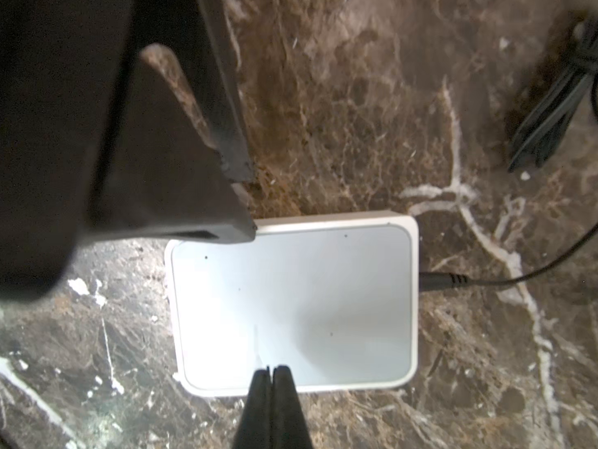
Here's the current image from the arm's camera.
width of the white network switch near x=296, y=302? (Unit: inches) Around 2.8 inches across.
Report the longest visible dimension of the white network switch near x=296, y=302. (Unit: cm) 10.3 centimetres or so.
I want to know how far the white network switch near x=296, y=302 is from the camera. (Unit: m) Looks like 0.113 metres.
